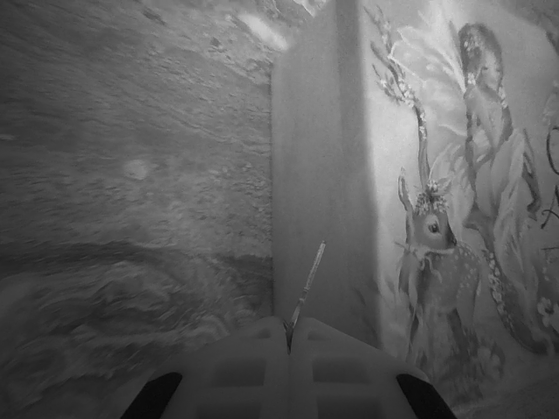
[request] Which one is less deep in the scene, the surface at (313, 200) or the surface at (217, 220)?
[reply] the surface at (313, 200)
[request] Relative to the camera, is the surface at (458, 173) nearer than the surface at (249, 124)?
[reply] yes
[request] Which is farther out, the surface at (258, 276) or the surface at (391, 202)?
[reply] the surface at (258, 276)
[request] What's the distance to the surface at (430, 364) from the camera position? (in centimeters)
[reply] 12.2 centimeters
